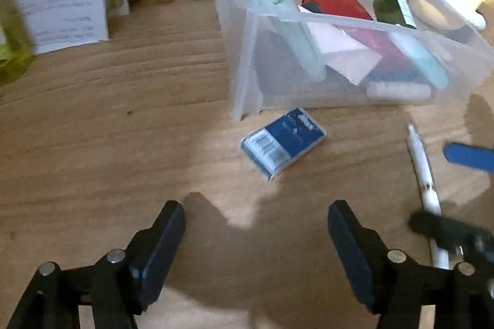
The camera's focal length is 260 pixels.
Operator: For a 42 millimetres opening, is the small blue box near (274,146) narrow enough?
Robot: Yep
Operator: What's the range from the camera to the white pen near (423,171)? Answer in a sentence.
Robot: The depth of the white pen near (423,171) is 154 millimetres.
